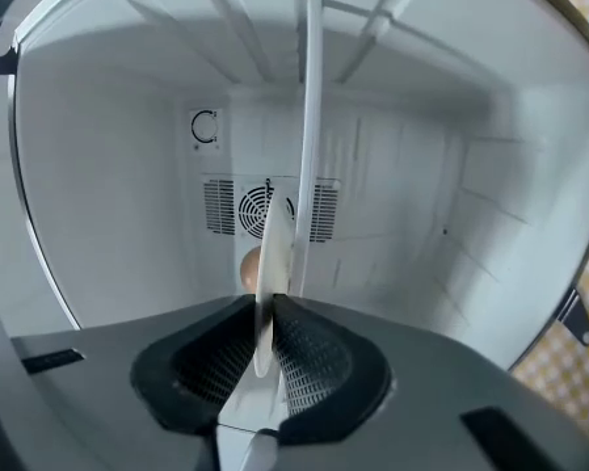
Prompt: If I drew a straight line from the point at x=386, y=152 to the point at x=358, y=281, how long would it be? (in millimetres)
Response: Roughly 200 mm in a straight line.

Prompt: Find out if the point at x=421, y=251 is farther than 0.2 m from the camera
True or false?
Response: true

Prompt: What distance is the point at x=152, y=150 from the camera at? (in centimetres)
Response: Depth: 19 cm.

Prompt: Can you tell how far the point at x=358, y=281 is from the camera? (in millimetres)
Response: 325 mm, roughly.

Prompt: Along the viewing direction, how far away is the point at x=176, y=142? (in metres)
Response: It's about 0.22 m away.

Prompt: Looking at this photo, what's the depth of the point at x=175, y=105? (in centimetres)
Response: It's about 20 cm away.

